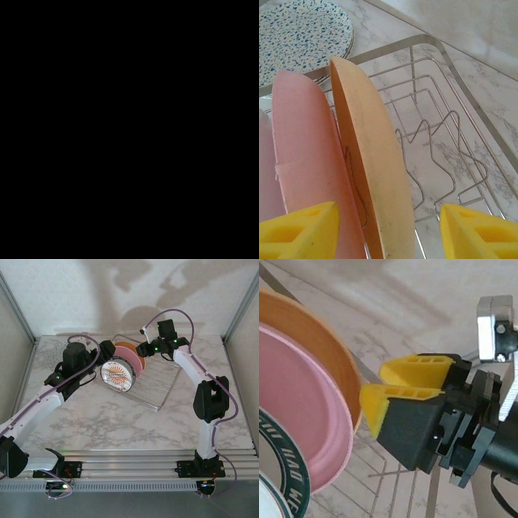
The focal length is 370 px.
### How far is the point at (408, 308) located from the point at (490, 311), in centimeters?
46.2 centimeters

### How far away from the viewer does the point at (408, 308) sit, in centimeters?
69.0 centimeters

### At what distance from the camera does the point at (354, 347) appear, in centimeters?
63.3 centimeters

